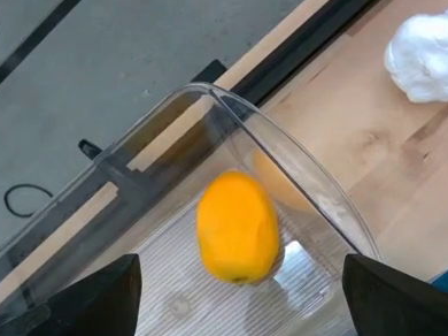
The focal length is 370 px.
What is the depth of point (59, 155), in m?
1.407
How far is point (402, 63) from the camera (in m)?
0.242
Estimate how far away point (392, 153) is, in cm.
26.5
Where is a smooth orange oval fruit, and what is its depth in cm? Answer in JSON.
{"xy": [236, 211], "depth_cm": 23.1}
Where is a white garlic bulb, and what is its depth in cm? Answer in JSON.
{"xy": [438, 50], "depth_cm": 22.6}
